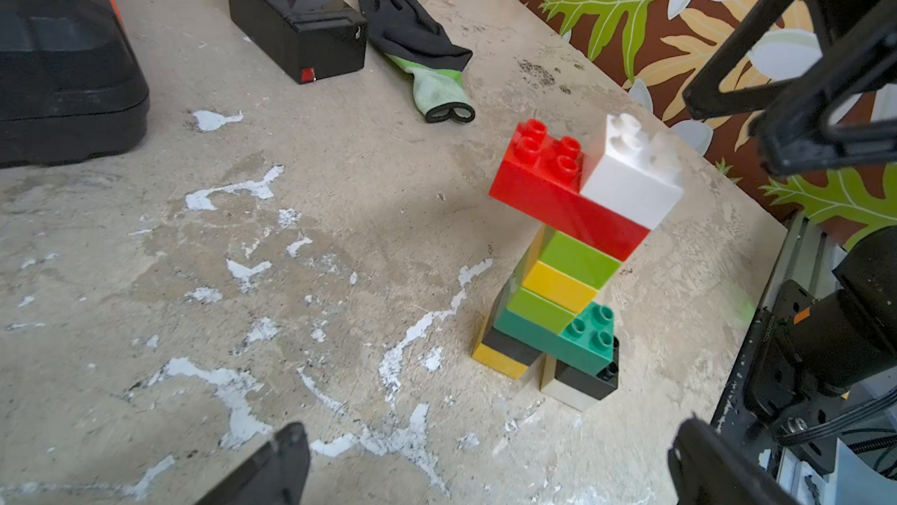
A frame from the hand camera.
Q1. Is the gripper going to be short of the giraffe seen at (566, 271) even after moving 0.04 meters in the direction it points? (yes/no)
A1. yes

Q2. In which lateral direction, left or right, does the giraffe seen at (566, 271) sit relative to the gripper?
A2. right

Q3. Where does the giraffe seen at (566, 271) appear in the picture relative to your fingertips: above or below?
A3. above

